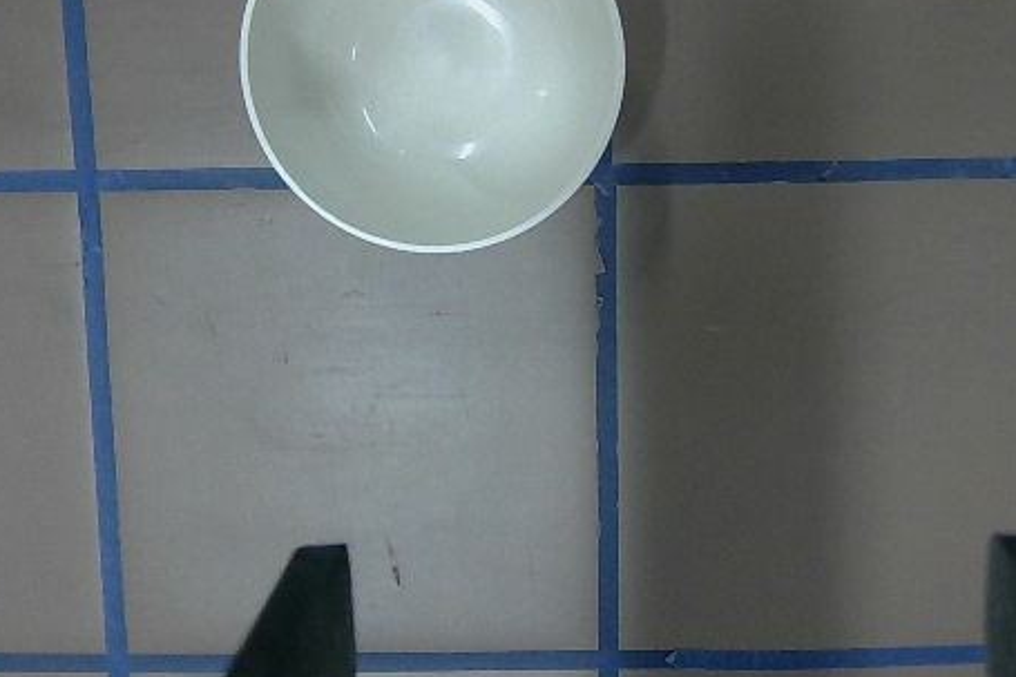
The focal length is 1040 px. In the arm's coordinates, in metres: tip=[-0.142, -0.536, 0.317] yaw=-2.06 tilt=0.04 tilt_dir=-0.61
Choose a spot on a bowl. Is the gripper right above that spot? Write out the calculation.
Bowl: pixel (434, 45)
Where the gripper would land: (611, 259)
Error right in the picture ≈ -0.079 m
Error up in the picture ≈ 0.101 m
Picture right, in the arm's axes = (cos(yaw), sin(yaw)) = (cos(-2.06), sin(-2.06)) = (-0.470, -0.883)
Picture up, in the arm's axes = (-sin(yaw), cos(yaw)) = (0.883, -0.470)
Move = error right * picture right + error up * picture up = -0.079 * (-0.470, -0.883) + 0.101 * (0.883, -0.470) = (0.126, 0.022) m
Target = tip + move = (-0.142, -0.536) + (0.126, 0.022) = (-0.016, -0.514) m
Distance to move = sqrt(0.126^2 + 0.022^2) = 0.128 m
Lined up (within 0.02 m)? 0.128 >= 0.02, so no
